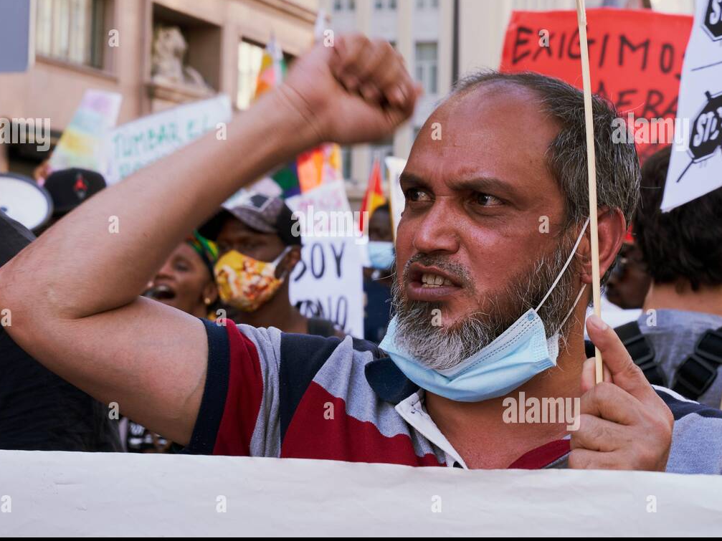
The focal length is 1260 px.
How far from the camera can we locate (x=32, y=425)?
228 cm

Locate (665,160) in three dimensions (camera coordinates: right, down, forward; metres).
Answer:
(0.86, -0.31, 3.55)

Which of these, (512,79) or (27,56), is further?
(27,56)

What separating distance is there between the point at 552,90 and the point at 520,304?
45 cm

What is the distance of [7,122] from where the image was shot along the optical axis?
578 inches

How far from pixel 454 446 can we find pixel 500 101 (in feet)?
2.19

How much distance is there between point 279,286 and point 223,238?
36 cm

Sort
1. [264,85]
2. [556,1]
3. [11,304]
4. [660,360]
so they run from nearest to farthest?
[11,304], [660,360], [264,85], [556,1]

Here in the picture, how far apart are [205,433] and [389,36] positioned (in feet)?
149

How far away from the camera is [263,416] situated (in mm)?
2284

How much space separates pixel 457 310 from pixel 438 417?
0.21m

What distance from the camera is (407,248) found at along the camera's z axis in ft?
7.69

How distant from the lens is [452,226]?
2.30 meters

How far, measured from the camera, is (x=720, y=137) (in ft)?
10.2

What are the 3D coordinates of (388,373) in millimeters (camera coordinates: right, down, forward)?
(52, 193, 2350)

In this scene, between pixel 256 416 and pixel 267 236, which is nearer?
pixel 256 416

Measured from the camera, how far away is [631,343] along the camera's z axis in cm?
302

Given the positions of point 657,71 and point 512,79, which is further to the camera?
point 657,71

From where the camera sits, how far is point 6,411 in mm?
2274

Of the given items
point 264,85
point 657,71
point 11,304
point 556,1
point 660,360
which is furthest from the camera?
point 556,1

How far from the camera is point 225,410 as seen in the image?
223 cm

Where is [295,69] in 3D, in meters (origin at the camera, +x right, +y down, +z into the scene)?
(-0.12, -0.37, 2.27)

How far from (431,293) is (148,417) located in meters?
0.55
